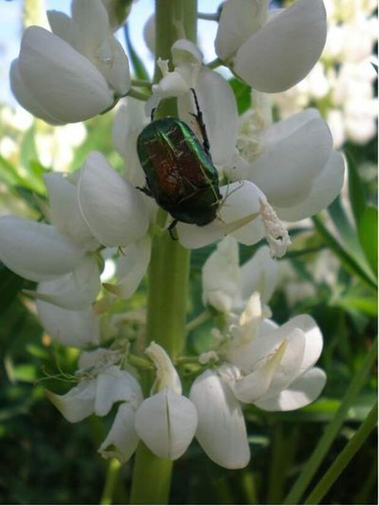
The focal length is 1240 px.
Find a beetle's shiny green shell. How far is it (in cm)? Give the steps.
Position in the image: (178, 171)
Endpoints: (153, 121), (205, 224)
Size in pixels = sqrt((205 - 153)^2 + (224 - 121)^2) = 115 px
Physical size: about 1.6 cm
Depth = focal length * physical size / size in pixels = 1240 * 1.6 / 115 = 17.3 cm
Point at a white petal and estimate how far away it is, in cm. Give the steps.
Position in the image: (220, 422)
Endpoints: (204, 372), (236, 468)
Size in pixels = sqrt((236 - 204)^2 + (468 - 372)^2) = 101 px
Physical size: about 1.6 cm
Depth = focal length * physical size / size in pixels = 1240 * 1.6 / 101 = 19.6 cm
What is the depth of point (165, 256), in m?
0.195
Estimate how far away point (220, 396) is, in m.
0.191
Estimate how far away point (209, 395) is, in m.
0.190
